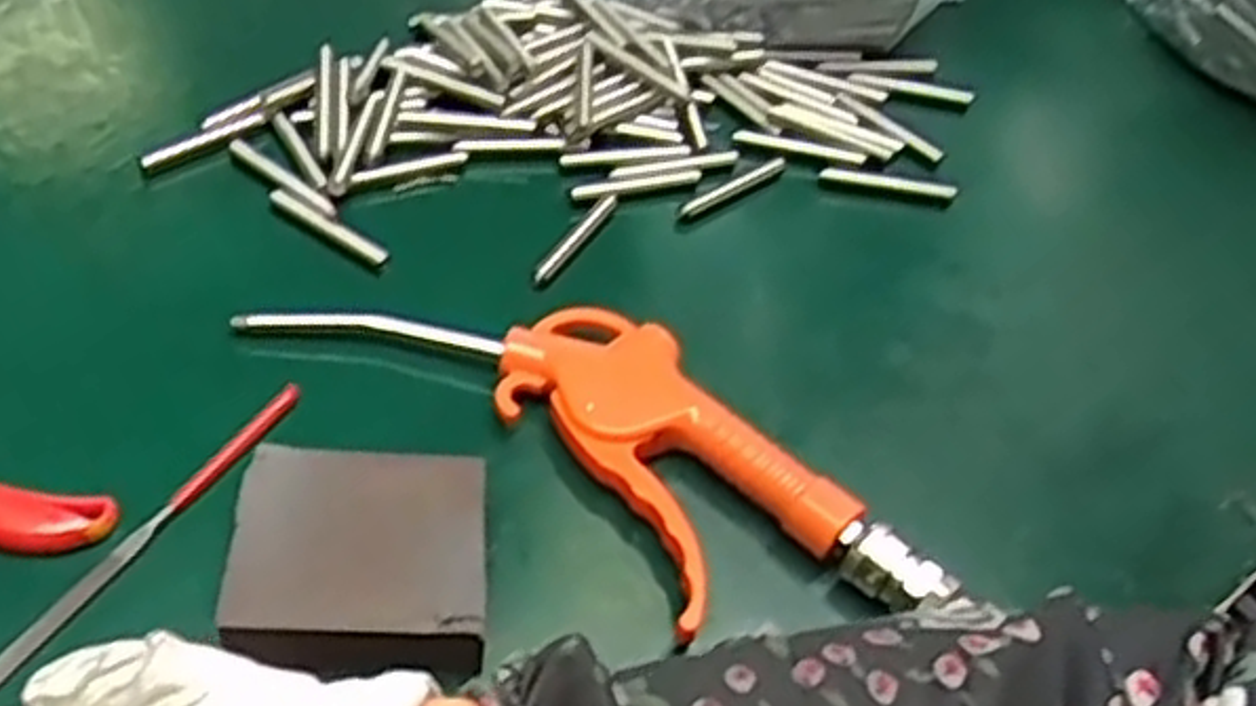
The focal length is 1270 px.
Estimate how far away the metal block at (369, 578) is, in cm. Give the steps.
Opposite edges: (220, 583), (488, 583)
Real span ≈ 8.5 cm
Apparent span = 488 − 220 = 268 px
Depth = focal length × real span / apparent span = 1270 × 8.5 / 268 = 40.3 cm
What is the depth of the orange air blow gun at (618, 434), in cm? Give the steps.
Opposite edges: (233, 320), (956, 594)
Real span ≈ 27.0 cm
Apparent span = √((956 − 233)² + (594 − 320)²) = 773 px
Depth = focal length × real span / apparent span = 1270 × 27.0 / 773 = 44.4 cm
